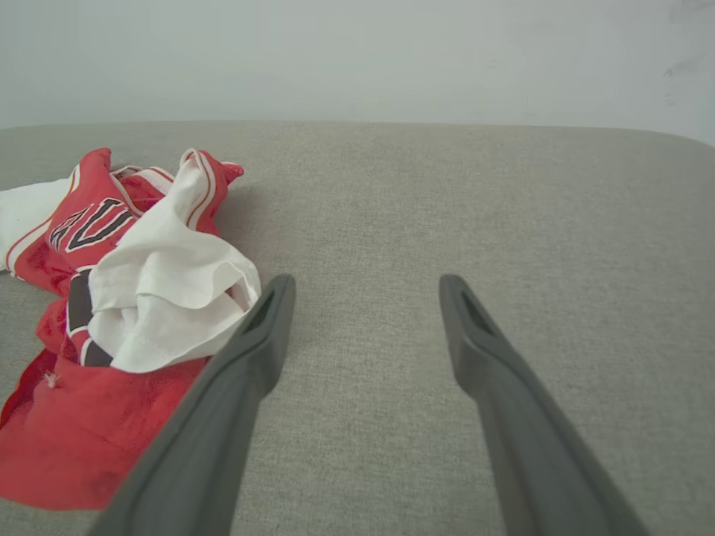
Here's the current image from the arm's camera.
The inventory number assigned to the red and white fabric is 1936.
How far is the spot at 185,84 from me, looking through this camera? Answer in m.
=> 0.609 meters
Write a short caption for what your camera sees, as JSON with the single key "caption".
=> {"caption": "Crumpled red and white fabric on a grey surface beside a robot gripper"}
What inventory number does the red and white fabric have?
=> Its inventory number is 1936.
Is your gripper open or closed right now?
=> It is open, with a clear gap between the two fingers.
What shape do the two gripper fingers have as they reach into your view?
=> They are long and straight, narrowing towards blunt tips.
